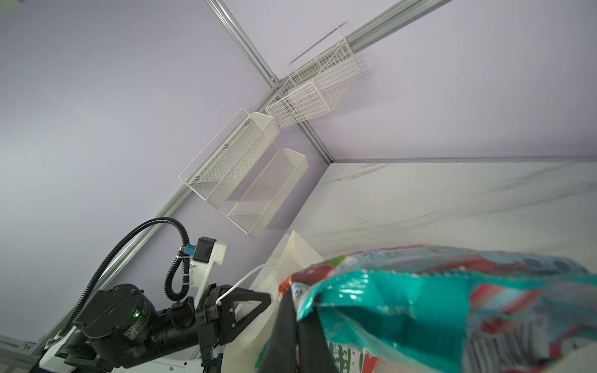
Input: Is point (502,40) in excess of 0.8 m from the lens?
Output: No
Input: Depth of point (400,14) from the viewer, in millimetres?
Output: 407 mm
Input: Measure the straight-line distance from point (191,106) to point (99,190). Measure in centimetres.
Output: 34.4 cm
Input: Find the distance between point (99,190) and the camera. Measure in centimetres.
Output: 58.2 cm
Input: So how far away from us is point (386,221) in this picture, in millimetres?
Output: 590 mm
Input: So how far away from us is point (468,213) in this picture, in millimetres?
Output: 468 mm
